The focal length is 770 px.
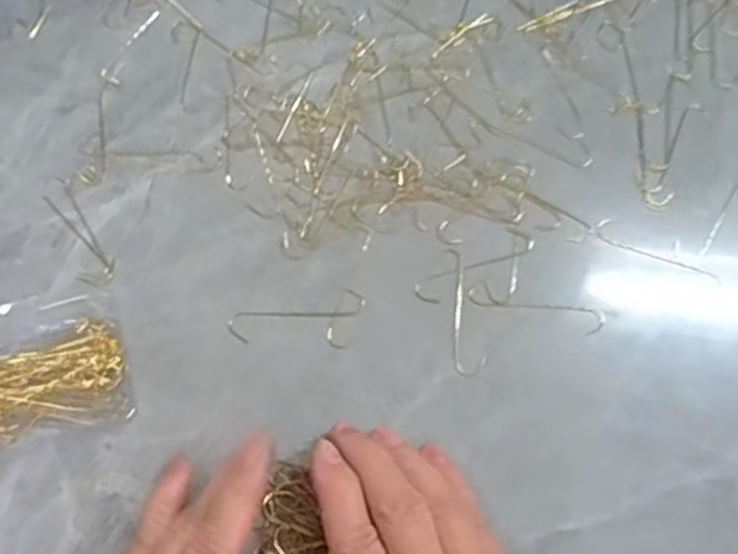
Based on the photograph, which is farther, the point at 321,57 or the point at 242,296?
the point at 321,57

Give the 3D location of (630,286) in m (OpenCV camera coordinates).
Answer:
(0.125, 0.004, 0.371)

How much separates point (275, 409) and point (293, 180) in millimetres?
118

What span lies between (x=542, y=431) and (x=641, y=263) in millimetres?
99

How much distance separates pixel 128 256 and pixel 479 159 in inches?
7.16

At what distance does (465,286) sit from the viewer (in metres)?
0.366

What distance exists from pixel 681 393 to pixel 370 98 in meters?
0.212

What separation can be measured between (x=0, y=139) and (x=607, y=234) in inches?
12.31

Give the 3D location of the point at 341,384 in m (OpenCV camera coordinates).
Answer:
(-0.012, 0.048, 0.344)

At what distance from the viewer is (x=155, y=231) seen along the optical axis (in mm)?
372

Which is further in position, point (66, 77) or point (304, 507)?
point (66, 77)

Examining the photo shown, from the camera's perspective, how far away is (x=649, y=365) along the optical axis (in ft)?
1.163

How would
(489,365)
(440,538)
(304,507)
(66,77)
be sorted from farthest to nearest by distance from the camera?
(66,77)
(489,365)
(304,507)
(440,538)

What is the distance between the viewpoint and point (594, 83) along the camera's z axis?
16.40 inches

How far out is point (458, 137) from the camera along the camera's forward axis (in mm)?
400

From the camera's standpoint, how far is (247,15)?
42.8cm

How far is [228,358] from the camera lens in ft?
1.142

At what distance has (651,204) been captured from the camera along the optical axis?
389mm

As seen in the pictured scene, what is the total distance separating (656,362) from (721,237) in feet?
0.256

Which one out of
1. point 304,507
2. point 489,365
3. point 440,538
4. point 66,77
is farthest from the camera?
point 66,77

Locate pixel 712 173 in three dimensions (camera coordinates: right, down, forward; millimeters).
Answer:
(176, -53, 397)

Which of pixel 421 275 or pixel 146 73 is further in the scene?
pixel 146 73

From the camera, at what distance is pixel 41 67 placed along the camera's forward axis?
41.0 cm
